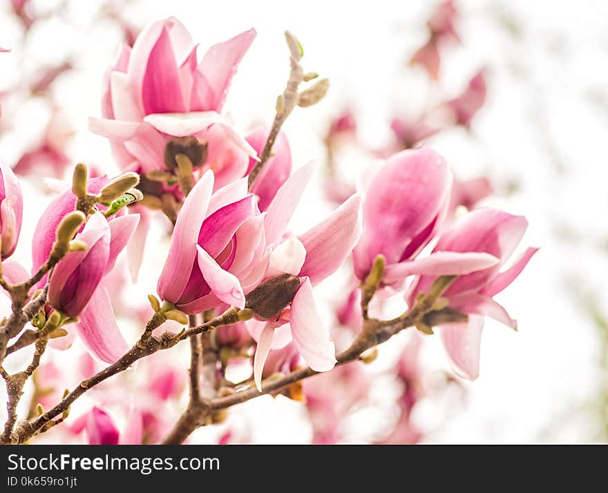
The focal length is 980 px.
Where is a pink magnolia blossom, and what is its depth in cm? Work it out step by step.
Location: (309, 268)
Opposite edges: (260, 387), (309, 169)
Span in the image = sqrt((309 - 260)^2 + (387 - 169)^2) = 223 px
True span ≈ 11.9 cm
Depth = focal length * true span / span in the image = 980 * 11.9 / 223 = 52.3 cm
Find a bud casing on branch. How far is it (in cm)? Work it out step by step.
Location: (273, 296)
Opposite edges: (253, 310), (298, 277)
Span in the image = sqrt((298 - 253)^2 + (310 - 277)^2) = 56 px
True span ≈ 2.9 cm
Depth = focal length * true span / span in the image = 980 * 2.9 / 56 = 50.8 cm
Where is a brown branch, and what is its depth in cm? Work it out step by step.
Location: (282, 104)
Opposite edges: (251, 187), (299, 45)
Span in the image = sqrt((299 - 251)^2 + (187 - 45)^2) = 150 px
True span ≈ 9.3 cm
Depth = focal length * true span / span in the image = 980 * 9.3 / 150 = 60.8 cm
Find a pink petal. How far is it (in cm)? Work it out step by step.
Location: (403, 206)
Opposite edges: (362, 277), (434, 152)
Span in the image = sqrt((434 - 362)^2 + (277 - 152)^2) = 144 px
True span ≈ 9.0 cm
Depth = focal length * true span / span in the image = 980 * 9.0 / 144 = 61.2 cm
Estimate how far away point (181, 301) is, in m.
0.498
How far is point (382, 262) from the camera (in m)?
0.604
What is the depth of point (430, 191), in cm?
60.6
